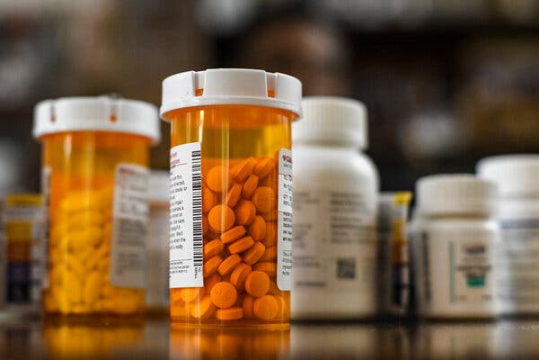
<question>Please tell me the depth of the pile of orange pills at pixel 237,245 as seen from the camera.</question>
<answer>The distance between the lens and the pile of orange pills at pixel 237,245 is 39.2 cm.</answer>
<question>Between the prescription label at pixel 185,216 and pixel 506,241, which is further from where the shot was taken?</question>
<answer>Ranking pixel 506,241 and the prescription label at pixel 185,216 by depth, the farther comes out as pixel 506,241.</answer>
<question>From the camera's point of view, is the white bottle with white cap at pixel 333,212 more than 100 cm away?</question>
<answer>No</answer>
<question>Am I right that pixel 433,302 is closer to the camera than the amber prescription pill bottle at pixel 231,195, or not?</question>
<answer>No</answer>
